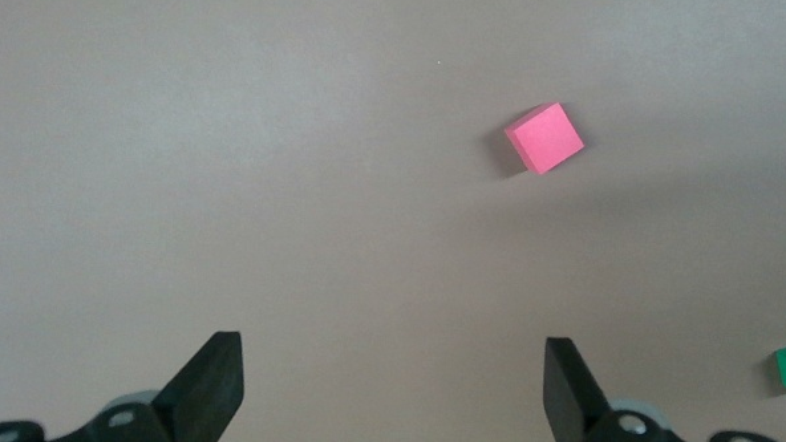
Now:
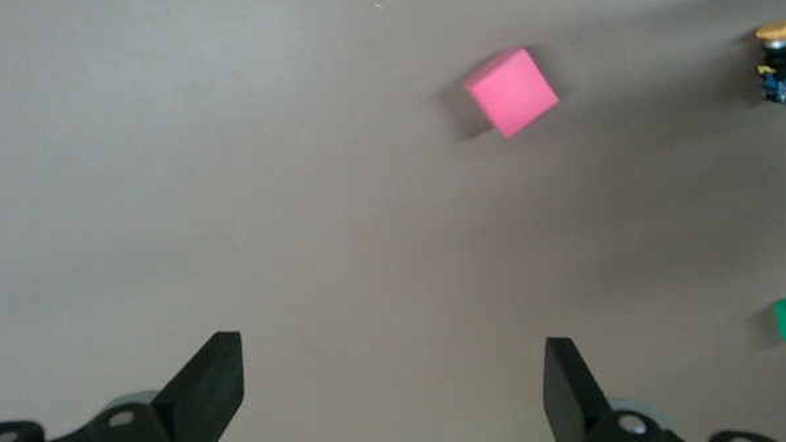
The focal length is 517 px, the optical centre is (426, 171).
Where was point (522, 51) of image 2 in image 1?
[556, 105]
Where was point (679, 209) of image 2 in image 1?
[687, 254]
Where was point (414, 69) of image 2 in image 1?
[465, 116]
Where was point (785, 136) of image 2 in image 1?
[780, 196]
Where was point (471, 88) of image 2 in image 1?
[511, 133]
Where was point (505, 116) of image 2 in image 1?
[538, 156]
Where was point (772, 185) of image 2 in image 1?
[770, 239]
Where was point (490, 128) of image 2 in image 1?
[524, 169]
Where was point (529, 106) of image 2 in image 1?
[559, 149]
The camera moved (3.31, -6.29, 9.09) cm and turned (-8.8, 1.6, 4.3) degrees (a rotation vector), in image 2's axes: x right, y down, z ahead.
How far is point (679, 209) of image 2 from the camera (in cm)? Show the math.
Same point in image 1: (687, 254)
Lens distortion: small
Corrected for the turn = (687, 254) rotated by (8.8, -1.6, -4.3) degrees = (669, 155)
Shift in y = 155 - 209 = -54 px
Pixels from centre = 155 - 171 = -16 px
Depth = (focal length * move down - pixels from centre * move ahead) / shift = (517 * (-6.29) - (-16) * 9.09) / (-54) = (-3251.93 - (-145.44)) / (-54) = -3106.49 / (-54) = 57.5 cm
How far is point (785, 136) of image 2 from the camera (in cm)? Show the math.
Same point in image 1: (780, 196)
Lens distortion: small
Corrected for the turn = (780, 196) rotated by (8.8, -1.6, -4.3) degrees = (760, 91)
Shift in y = 91 - 136 = -45 px
Pixels from centre = 91 - 171 = -80 px
Depth = (focal length * move down - pixels from centre * move ahead) / shift = (517 * (-6.29) - (-80) * 9.09) / (-45) = (-3251.93 - (-727.2)) / (-45) = -2524.73 / (-45) = 56.1 cm
